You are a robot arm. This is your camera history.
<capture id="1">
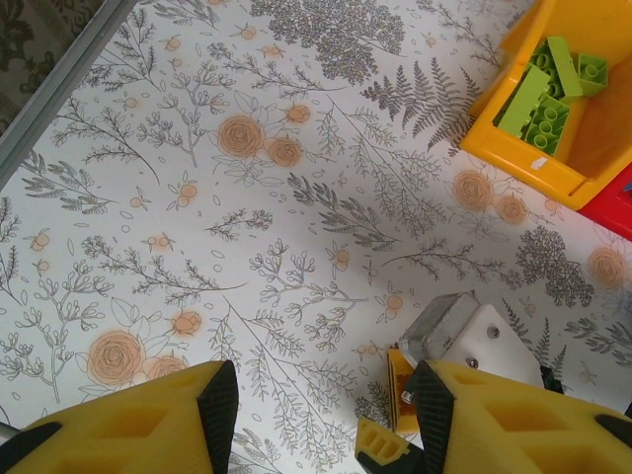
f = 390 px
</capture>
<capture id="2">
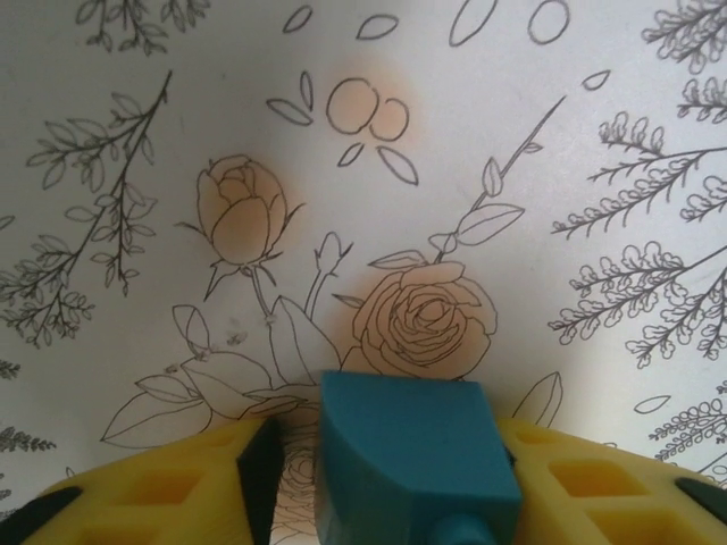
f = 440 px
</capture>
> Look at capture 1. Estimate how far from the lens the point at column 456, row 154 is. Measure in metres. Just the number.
0.36
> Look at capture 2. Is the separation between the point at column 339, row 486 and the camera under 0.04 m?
no
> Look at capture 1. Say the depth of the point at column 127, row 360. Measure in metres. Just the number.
0.29
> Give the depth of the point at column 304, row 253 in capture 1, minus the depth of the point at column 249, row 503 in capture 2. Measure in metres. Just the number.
0.25
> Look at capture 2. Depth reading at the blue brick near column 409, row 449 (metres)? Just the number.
0.07
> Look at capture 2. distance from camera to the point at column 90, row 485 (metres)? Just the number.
0.06
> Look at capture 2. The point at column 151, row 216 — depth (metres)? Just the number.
0.08
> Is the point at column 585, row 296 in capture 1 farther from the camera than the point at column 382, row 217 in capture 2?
yes
